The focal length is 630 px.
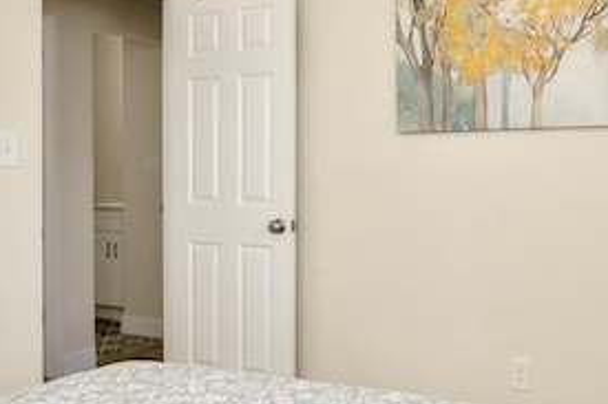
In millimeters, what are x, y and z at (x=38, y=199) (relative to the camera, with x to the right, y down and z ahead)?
(-1046, -19, 2823)

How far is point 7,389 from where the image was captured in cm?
271

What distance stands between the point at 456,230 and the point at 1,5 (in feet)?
6.54

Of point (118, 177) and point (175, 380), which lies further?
point (118, 177)

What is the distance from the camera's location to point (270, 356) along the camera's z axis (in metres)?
3.02

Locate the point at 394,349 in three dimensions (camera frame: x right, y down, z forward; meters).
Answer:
(0.42, 0.66, 2.82)

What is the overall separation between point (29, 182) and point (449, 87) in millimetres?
1744

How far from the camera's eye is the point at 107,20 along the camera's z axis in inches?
162

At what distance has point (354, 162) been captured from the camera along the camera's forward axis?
2900mm

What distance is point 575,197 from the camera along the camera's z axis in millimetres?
2331

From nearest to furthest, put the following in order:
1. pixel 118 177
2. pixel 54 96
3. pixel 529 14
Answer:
pixel 529 14 < pixel 54 96 < pixel 118 177

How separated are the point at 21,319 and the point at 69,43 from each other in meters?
1.85

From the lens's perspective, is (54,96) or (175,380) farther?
(54,96)

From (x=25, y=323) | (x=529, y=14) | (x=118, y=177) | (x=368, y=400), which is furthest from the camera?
(x=118, y=177)

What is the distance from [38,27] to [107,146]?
2.82m

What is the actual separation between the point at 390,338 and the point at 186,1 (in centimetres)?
191

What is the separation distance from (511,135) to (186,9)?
174 centimetres

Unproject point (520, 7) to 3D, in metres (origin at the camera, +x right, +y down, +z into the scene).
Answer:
(0.87, -0.78, 2.37)

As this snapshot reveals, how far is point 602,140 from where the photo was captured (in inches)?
89.0

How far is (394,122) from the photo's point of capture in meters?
2.77

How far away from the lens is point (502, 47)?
2.43 metres

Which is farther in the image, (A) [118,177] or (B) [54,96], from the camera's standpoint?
(A) [118,177]

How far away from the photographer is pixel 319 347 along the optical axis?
3.04m
